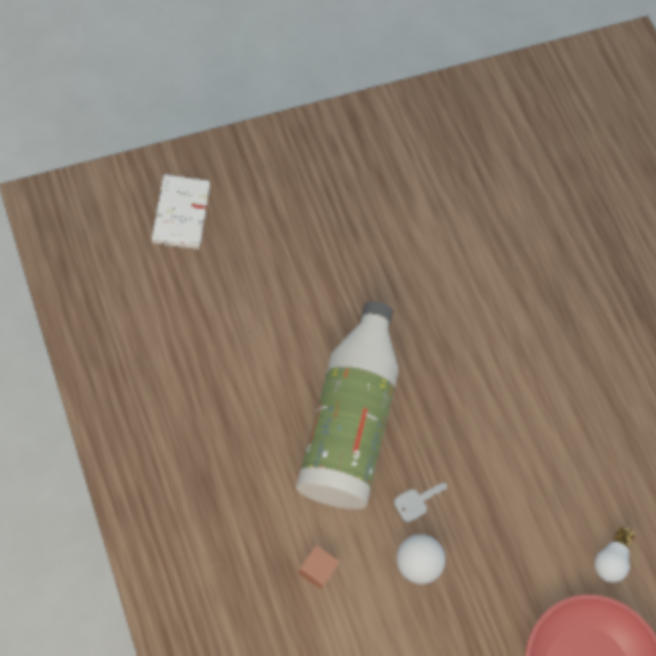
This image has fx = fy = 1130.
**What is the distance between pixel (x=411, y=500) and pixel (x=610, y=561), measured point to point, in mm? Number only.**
186

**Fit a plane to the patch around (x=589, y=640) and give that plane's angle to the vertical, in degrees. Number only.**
90

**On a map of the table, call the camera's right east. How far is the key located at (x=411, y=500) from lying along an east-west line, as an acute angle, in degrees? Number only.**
30

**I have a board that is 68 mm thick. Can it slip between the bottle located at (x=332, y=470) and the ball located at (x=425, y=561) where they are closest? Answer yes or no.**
no

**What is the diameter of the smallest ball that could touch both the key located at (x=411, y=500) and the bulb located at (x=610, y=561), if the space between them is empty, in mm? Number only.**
149

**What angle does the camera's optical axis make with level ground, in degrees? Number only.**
68

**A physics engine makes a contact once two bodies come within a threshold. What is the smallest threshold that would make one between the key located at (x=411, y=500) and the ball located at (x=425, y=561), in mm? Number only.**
21

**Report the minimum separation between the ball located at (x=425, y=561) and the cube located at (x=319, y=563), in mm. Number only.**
53

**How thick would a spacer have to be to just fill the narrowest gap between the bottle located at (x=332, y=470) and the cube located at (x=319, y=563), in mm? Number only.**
44

